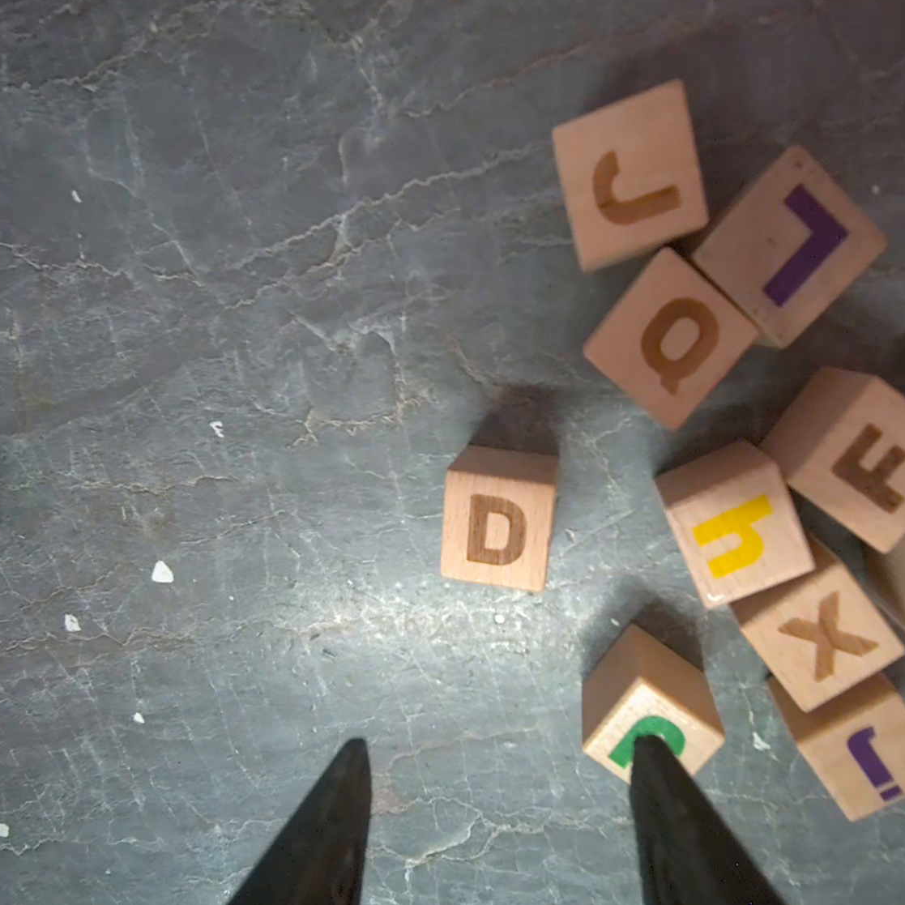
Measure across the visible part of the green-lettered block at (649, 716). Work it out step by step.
Real size ≈ 3.9 cm
Opposite edges: (609, 771), (690, 662)
Size in the image = √((690 - 609)² + (771 - 662)²) = 136 px
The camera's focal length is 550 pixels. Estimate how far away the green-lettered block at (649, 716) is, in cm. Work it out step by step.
Distance from the camera = focal length · real size / size in the image = 550 · 3.9 / 136 = 15.8 cm
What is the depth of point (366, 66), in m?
0.153
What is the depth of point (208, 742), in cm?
21.7
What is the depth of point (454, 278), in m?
0.163
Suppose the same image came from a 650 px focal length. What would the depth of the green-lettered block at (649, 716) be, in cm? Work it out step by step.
Distance from the camera = focal length · real size / size in the image = 650 · 3.9 / 136 = 18.6 cm
